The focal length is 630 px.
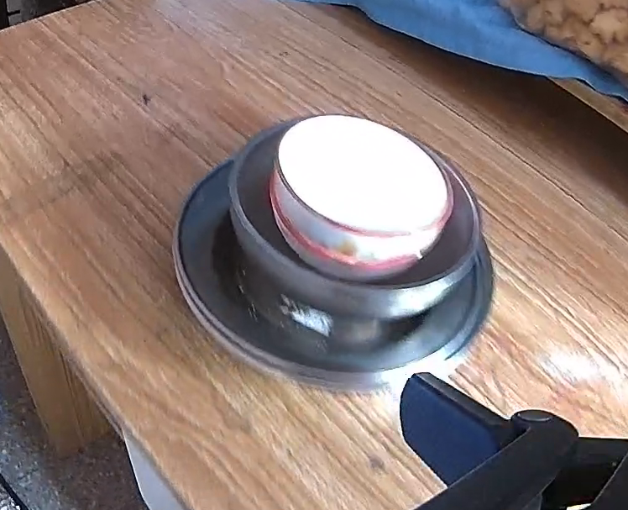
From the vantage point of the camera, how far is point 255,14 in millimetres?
520

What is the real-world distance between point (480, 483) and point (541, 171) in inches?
15.26

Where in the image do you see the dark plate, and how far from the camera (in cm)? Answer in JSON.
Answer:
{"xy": [216, 286], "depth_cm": 27.8}

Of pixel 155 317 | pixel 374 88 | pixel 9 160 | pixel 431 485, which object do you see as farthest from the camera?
pixel 374 88

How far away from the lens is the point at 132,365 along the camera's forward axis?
0.279 metres

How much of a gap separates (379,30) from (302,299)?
34.5cm

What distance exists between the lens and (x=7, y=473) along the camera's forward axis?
87.8cm

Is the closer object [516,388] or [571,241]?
[516,388]

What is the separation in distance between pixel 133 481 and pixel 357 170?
79.5 cm

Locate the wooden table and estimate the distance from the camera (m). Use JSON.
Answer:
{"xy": [65, 119], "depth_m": 0.387}

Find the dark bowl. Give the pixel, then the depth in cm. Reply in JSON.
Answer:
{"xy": [346, 303], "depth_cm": 26.8}

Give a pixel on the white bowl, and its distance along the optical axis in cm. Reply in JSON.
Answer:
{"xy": [359, 198], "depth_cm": 27.7}

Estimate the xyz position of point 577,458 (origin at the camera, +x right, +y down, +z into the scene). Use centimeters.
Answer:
(4.4, 3.3, 9.3)

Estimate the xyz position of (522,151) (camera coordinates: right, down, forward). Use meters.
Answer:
(0.157, -0.074, 0.444)

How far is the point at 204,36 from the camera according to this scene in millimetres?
483

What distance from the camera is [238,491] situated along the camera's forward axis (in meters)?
0.248

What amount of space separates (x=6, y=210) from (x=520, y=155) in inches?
13.74

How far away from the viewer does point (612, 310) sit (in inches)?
13.84

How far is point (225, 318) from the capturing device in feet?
0.873

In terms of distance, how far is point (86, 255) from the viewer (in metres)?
0.316

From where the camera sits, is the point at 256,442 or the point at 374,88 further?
the point at 374,88
